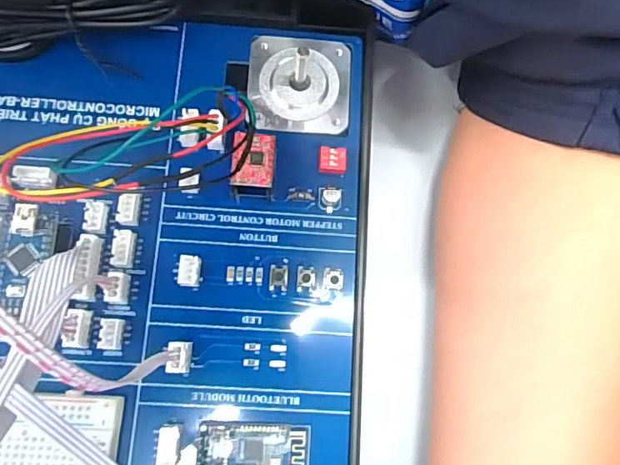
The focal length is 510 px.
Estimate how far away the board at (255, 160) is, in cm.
19.6
